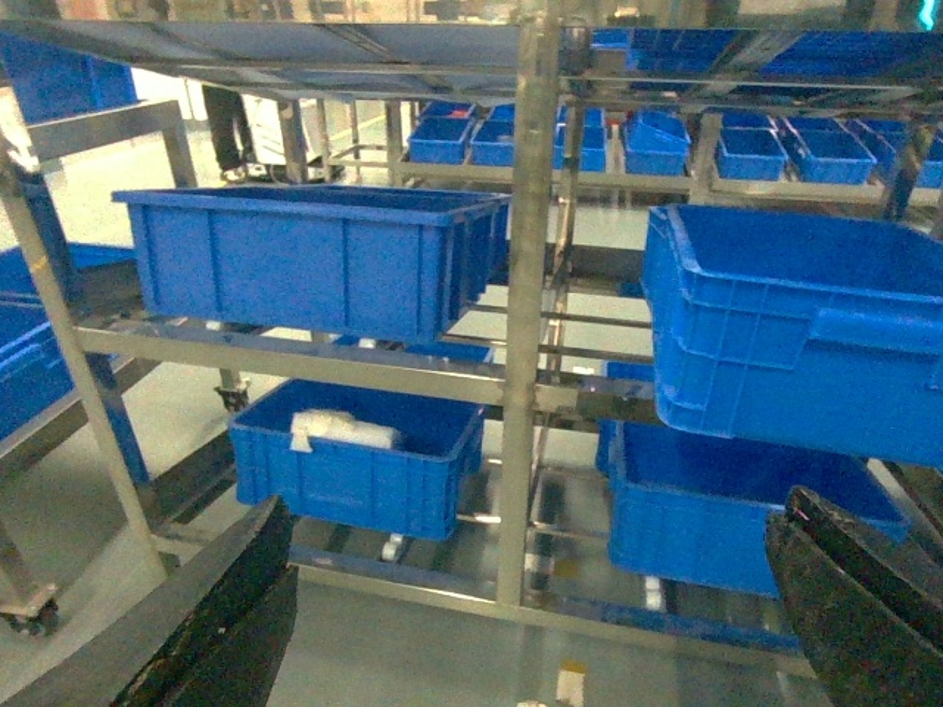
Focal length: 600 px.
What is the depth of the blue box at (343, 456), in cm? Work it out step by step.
Actual size ≈ 41.1 cm
Opposite edges: (233, 441), (464, 473)
Apparent size = √((464 - 233)² + (473 - 441)²) = 233 px
Depth = focal length × actual size / apparent size = 600 × 41.1 / 233 = 105.8 cm
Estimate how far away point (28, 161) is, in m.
0.750
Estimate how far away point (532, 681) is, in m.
1.104
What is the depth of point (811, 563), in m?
0.089
